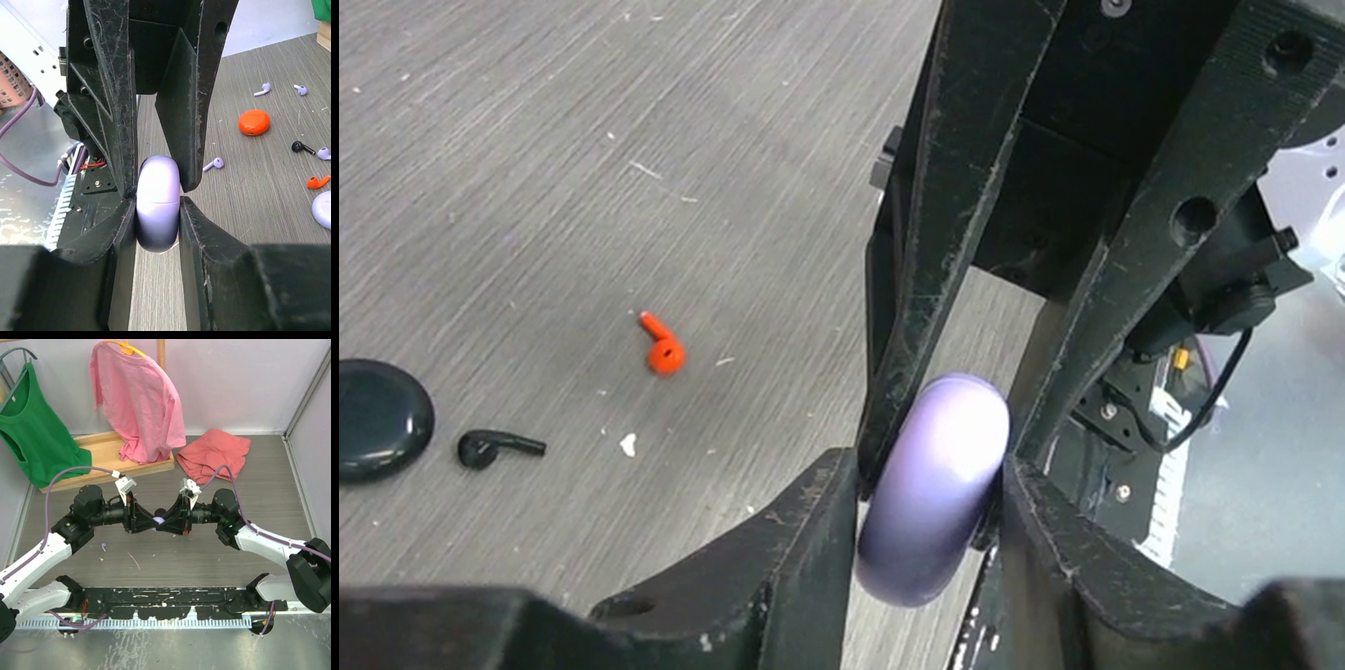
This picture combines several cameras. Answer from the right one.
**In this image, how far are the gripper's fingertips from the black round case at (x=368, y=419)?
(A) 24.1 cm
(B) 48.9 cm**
A

